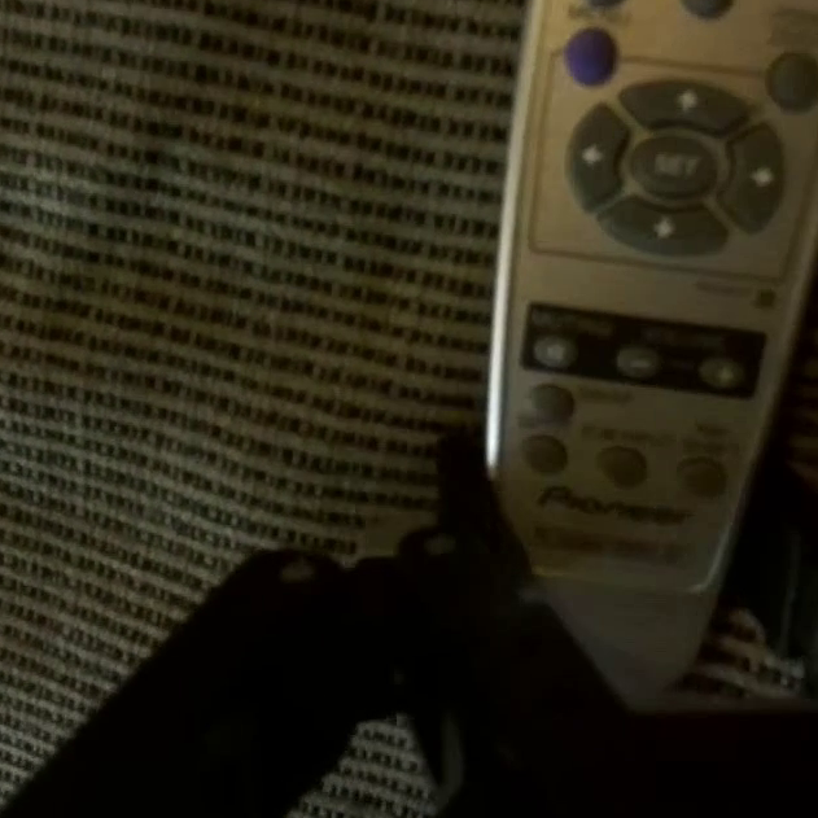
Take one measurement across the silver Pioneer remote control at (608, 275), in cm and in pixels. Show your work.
True size ≈ 4.0 cm
Endpoints: (500, 255), (801, 313)
Apparent size = √((801 - 500)² + (313 - 255)²) = 307 px
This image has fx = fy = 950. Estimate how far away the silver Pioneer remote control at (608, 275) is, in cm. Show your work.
Depth = focal length × true size / apparent size = 950 × 4.0 / 307 = 12.4 cm
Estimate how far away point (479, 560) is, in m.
0.122
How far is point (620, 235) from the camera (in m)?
0.125
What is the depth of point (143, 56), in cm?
16.0
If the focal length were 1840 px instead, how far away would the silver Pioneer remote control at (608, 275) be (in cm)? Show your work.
Depth = focal length × true size / apparent size = 1840 × 4.0 / 307 = 24.0 cm
